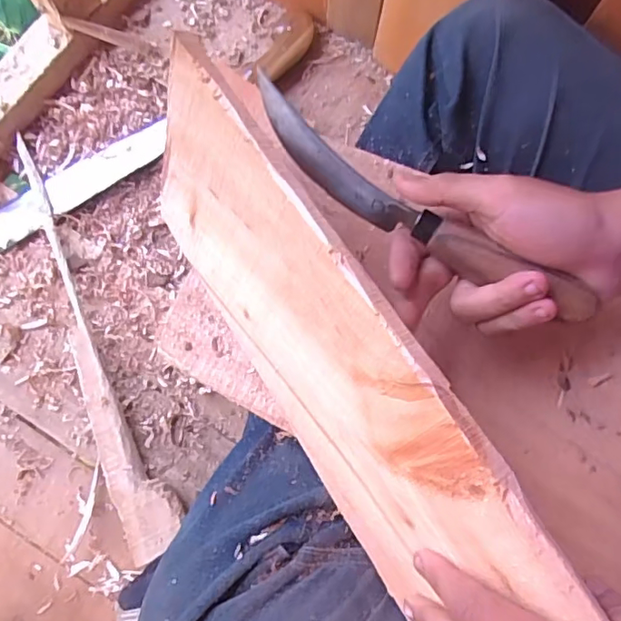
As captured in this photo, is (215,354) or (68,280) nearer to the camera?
(215,354)

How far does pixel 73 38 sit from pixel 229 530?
1.694ft

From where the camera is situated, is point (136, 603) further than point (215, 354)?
Yes

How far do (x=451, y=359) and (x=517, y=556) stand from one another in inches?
5.45

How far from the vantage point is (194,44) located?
308mm

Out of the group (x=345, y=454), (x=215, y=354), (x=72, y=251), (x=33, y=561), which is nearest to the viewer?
(x=345, y=454)

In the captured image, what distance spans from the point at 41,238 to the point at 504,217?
0.472 m

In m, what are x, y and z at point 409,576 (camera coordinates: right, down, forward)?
(0.052, 0.138, 0.282)

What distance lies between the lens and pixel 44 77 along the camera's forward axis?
0.571 metres

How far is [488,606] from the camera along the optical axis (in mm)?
224

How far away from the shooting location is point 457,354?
0.342m

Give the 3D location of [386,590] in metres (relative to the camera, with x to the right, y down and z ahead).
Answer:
(0.043, 0.159, 0.309)

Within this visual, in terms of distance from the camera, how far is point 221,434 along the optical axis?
1.736ft

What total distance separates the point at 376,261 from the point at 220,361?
0.413 feet

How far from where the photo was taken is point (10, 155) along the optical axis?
0.576 meters

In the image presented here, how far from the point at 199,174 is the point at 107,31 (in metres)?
0.342

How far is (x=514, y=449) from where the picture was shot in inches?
12.70

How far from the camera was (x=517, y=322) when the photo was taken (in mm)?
277

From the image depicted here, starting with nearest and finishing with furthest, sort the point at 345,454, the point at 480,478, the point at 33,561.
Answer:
the point at 480,478 < the point at 345,454 < the point at 33,561

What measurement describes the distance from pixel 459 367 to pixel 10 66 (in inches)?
21.33

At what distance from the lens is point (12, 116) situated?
558 millimetres

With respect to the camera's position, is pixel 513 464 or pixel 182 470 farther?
pixel 182 470

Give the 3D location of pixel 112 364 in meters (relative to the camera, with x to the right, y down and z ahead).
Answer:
(-0.195, 0.053, 0.535)
